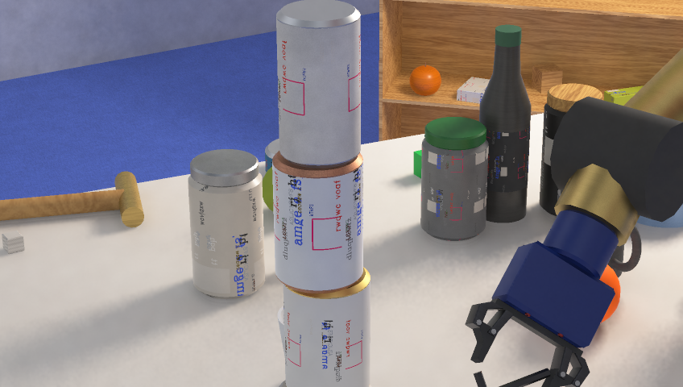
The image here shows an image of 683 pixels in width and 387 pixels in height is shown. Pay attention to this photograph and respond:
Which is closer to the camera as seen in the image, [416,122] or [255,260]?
[255,260]

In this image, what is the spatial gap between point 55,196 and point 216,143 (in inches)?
82.26

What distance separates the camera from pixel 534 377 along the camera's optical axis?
1.28m

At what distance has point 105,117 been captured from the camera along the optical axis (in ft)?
13.33

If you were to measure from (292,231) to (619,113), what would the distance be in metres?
0.31

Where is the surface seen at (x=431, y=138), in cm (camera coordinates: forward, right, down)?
(170.3, 10.2, -6.2)

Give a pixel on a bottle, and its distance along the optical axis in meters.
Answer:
(507, 130), 1.738 meters

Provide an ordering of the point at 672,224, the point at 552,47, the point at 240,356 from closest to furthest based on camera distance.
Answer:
1. the point at 240,356
2. the point at 672,224
3. the point at 552,47

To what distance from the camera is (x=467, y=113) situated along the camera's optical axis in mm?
3644

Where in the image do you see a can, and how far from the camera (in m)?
[318,225], 1.209 m

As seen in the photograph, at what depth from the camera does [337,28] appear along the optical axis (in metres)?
1.15

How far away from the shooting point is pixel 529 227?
177.4cm

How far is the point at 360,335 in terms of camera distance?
127.0 centimetres

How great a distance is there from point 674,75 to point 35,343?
68.6cm

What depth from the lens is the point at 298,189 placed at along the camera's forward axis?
1.20 meters

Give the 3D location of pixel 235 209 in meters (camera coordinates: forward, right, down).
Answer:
(1.567, -0.110, 0.016)

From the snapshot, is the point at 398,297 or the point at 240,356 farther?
the point at 398,297

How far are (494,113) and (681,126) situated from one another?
0.46 m

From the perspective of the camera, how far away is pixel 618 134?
1291 millimetres
